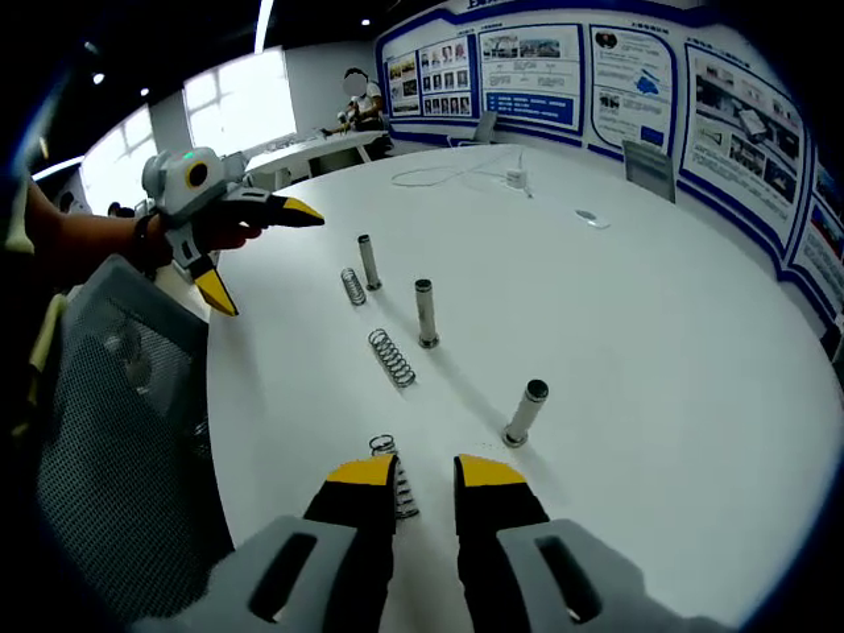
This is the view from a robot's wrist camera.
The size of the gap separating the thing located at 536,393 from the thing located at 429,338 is 8.8 cm.
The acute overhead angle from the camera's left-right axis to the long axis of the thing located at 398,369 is 60 deg.
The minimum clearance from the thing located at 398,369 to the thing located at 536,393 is 7.3 cm.
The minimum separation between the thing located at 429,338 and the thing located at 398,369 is 1.8 cm.
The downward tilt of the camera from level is 43 deg.
